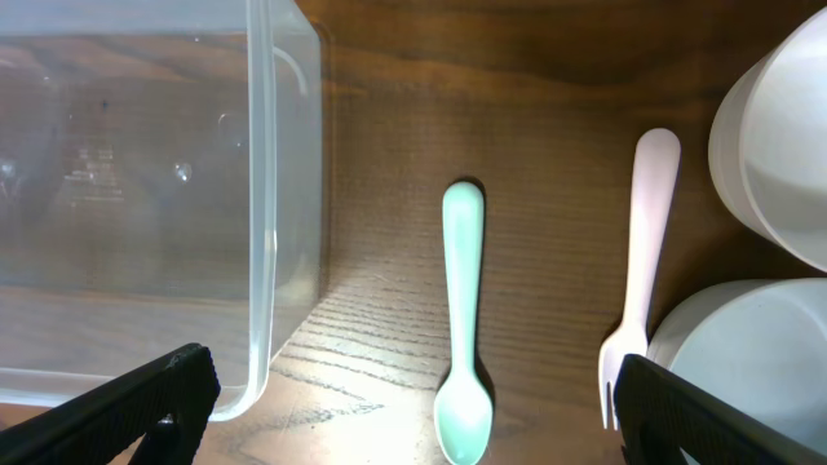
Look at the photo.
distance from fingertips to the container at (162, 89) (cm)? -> 24.1 cm.
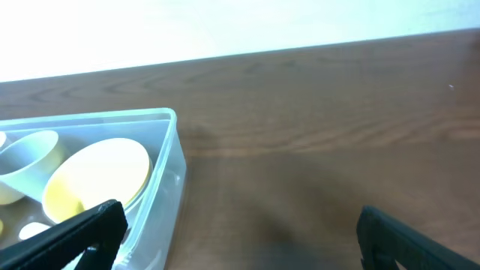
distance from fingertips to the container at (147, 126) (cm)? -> 25.2 cm.
